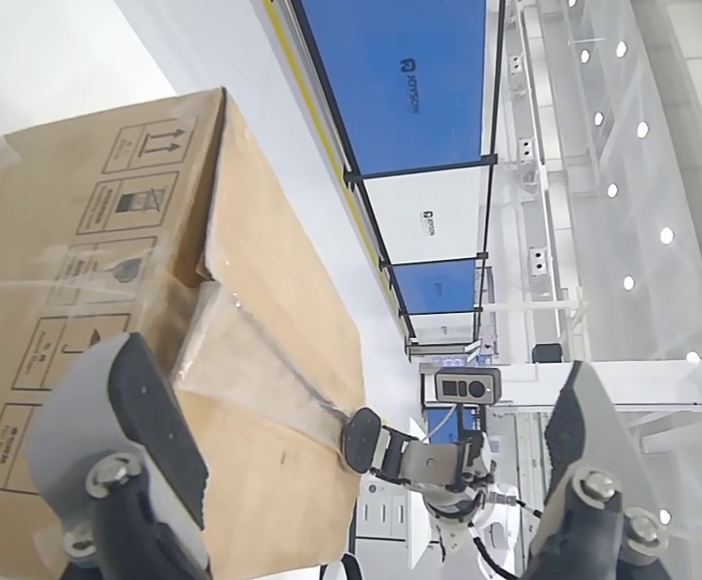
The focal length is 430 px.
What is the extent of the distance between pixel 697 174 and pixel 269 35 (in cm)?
571.0

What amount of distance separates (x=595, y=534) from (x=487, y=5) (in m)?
2.71

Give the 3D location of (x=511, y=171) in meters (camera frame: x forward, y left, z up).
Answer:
(6.552, -2.424, 1.774)

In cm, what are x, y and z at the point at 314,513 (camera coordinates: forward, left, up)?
(32.7, 3.0, -18.4)

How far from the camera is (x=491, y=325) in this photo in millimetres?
6263

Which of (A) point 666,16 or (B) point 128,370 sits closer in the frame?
(B) point 128,370

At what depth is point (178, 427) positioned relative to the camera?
0.11 meters

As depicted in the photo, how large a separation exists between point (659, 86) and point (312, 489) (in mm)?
7311

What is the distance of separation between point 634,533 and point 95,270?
21.2cm

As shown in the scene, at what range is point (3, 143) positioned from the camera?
271 mm

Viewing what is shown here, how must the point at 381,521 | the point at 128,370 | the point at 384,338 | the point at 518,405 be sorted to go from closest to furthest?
the point at 128,370
the point at 381,521
the point at 384,338
the point at 518,405

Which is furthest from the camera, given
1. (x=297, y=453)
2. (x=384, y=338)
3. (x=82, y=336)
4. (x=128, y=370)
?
(x=384, y=338)

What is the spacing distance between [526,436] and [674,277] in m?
3.17

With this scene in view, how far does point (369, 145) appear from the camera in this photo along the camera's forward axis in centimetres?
315.8

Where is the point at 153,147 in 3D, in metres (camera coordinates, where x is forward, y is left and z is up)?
(0.225, 0.101, 0.072)

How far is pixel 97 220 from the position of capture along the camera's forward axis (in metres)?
0.21

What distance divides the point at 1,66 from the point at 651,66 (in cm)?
741.4

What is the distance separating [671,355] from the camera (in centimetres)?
518.7

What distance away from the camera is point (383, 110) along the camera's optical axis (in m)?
2.87

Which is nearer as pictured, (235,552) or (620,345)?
(235,552)

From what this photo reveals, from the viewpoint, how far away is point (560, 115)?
6786mm

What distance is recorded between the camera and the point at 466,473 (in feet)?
1.14

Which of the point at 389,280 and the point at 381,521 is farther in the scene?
the point at 389,280
